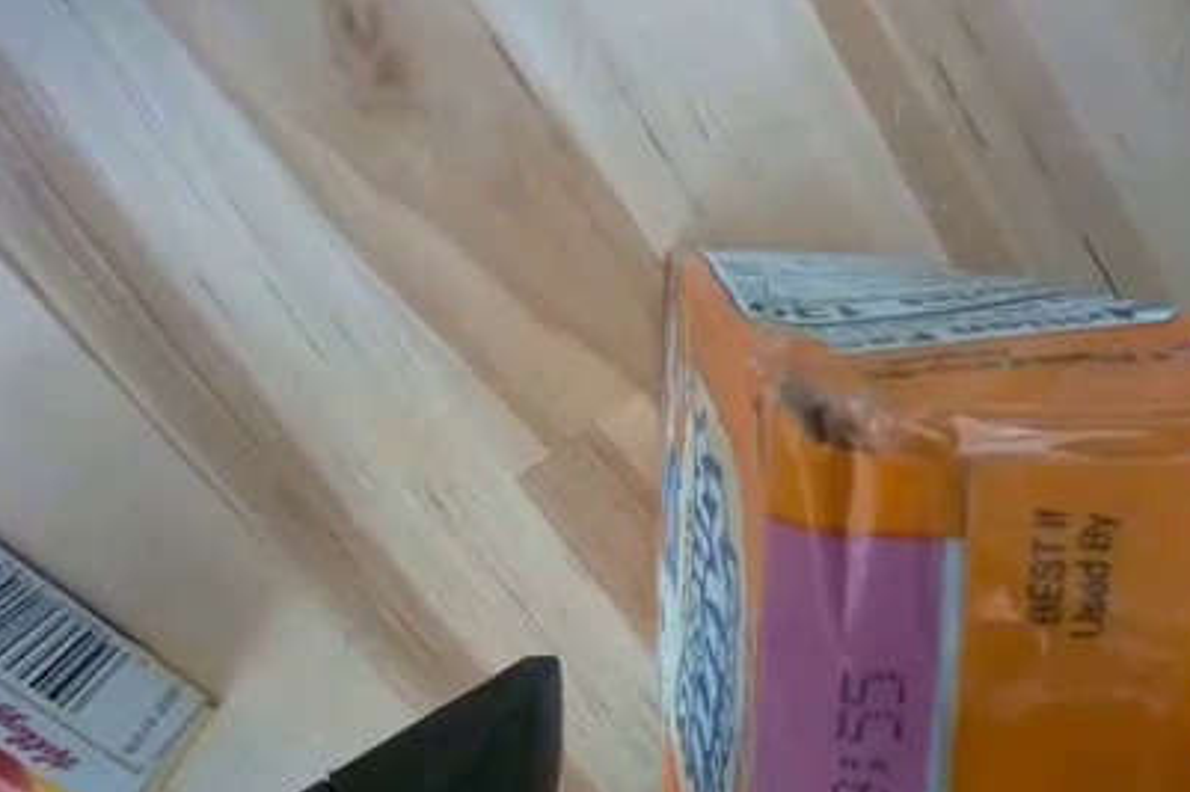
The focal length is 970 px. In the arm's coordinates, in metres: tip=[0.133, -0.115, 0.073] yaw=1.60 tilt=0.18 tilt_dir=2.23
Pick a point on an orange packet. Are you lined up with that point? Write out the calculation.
Orange packet: at (1007, 645)
Where the gripper would land: (806, 702)
Offset right in the image ~ 0.000 m
Offset up in the image ~ 0.025 m
Image right, in the arm's axes = (cos(yaw), sin(yaw)) = (cos(1.60), sin(1.60)) = (-0.029, 1.000)
Image up, in the arm's axes = (-sin(yaw), cos(yaw)) = (-1.000, -0.029)
Move = offset right * image right + offset up * image up = 0.000 * (-0.029, 1.000) + 0.025 * (-1.000, -0.029) = (-0.025, -0.001) m
Goal = tip + move = (0.133, -0.115) + (-0.025, -0.001) = (0.108, -0.116) m
Length of the move = sqrt((-0.025)**2 + (-0.001)**2) = 0.025 m
Lined up (within 0.02 m)? 0.025 >= 0.02, so no
